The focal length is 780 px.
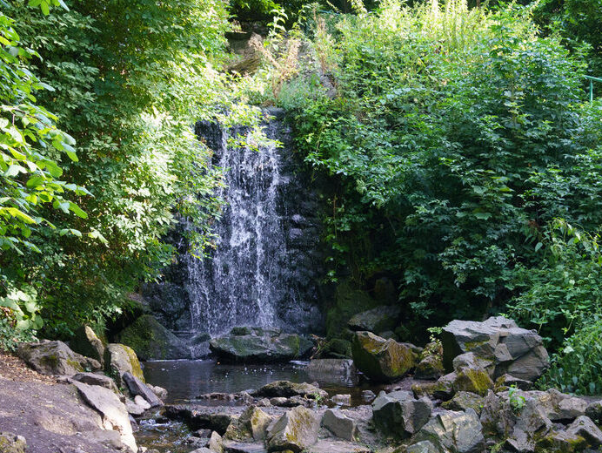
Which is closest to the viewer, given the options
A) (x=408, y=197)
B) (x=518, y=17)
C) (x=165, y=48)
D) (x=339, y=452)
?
(x=339, y=452)

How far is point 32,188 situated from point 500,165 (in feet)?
30.6

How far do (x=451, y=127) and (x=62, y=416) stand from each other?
29.0 feet

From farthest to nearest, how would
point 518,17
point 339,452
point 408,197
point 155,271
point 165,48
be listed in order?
point 518,17, point 408,197, point 155,271, point 165,48, point 339,452

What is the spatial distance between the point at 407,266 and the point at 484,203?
1.96 metres

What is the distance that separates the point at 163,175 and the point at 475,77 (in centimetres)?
619

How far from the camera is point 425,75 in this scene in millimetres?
15806

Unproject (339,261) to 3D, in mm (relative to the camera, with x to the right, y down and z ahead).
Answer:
(788, 709, 15594)

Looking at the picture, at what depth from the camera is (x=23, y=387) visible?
7.37 metres

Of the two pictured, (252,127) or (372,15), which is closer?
(252,127)

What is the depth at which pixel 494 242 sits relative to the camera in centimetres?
1255

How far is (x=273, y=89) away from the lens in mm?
16977

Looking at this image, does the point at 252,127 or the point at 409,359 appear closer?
the point at 409,359

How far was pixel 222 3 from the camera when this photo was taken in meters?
11.3

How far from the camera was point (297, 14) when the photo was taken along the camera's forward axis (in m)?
21.9

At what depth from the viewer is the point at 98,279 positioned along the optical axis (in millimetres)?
10207

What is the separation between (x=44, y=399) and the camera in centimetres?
719

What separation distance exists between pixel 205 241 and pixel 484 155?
4.81 metres

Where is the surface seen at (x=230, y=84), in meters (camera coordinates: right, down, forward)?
(-1.07, -2.18, 12.24)

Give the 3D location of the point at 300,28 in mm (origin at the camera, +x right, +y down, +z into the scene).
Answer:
(14, -5300, 21139)

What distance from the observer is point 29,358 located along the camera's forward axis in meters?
8.60

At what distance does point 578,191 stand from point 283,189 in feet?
19.5

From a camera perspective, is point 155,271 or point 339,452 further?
point 155,271
